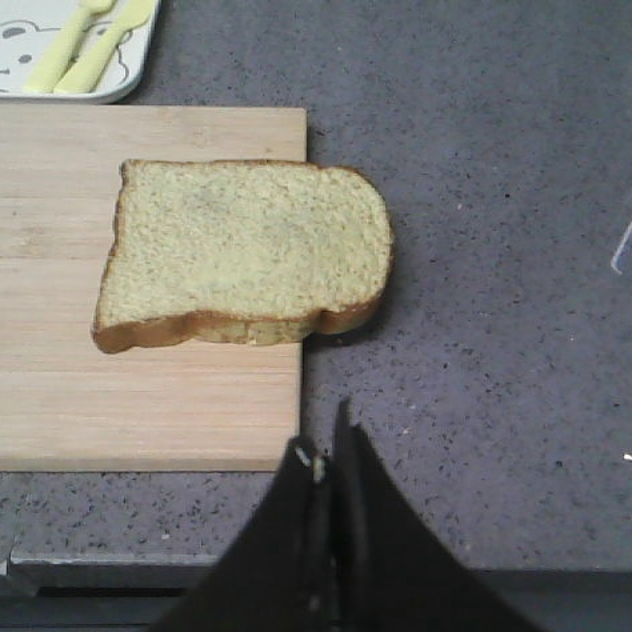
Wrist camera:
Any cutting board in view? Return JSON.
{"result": true}

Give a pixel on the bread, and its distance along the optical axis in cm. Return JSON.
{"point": [243, 255], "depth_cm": 32}

